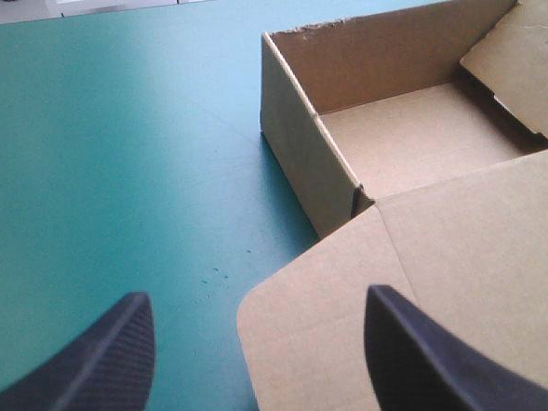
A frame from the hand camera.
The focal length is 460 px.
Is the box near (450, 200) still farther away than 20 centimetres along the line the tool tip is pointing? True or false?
False.
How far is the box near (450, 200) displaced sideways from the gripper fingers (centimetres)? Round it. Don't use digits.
Eleven centimetres to the right.
